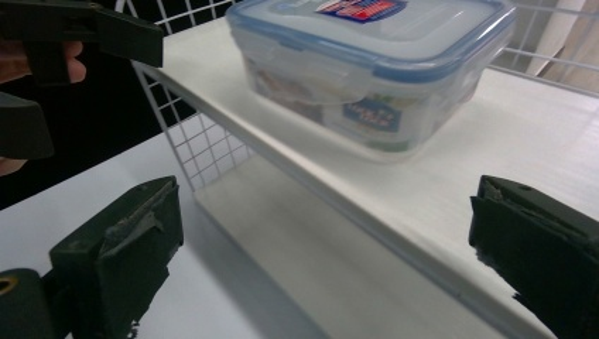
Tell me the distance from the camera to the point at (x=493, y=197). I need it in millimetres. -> About 81 millimetres.
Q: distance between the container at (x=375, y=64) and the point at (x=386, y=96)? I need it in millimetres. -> About 14 millimetres.
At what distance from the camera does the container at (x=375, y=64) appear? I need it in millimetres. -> About 119 millimetres.
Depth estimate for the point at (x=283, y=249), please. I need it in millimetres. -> About 327 millimetres.
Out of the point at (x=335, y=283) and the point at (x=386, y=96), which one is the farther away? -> The point at (x=335, y=283).
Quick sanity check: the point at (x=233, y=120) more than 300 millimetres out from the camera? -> No.
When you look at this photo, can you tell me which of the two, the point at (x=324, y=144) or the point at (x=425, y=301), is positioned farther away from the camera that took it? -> The point at (x=425, y=301).
